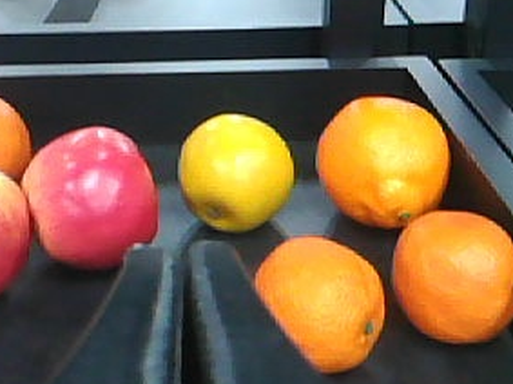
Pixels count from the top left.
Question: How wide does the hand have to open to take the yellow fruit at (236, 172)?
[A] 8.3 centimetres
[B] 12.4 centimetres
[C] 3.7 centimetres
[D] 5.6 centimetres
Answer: [A] 8.3 centimetres

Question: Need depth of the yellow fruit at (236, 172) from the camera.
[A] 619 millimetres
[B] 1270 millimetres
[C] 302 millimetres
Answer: [A] 619 millimetres

